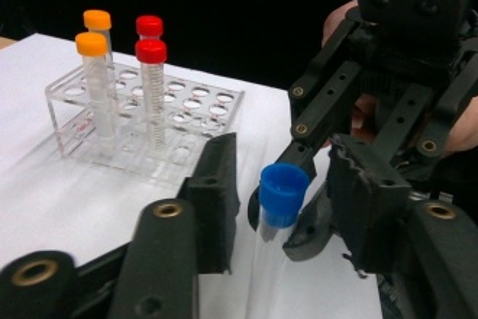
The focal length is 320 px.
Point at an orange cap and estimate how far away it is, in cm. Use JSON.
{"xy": [91, 45], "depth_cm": 22.9}
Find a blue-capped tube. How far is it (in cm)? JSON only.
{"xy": [283, 181], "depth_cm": 10.8}
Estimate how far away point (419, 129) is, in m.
0.14
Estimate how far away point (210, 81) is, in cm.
45.7
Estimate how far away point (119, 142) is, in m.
0.28
